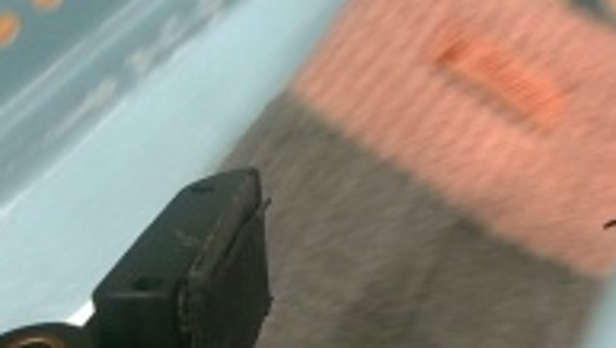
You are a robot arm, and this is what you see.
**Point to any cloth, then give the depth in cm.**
x=435, y=314, 15 cm

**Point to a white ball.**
I can't see the white ball here.

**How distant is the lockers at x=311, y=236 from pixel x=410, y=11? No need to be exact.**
I can't see the lockers here.

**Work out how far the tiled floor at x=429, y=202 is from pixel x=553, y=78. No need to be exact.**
This image doesn't seem to have a tiled floor in it.

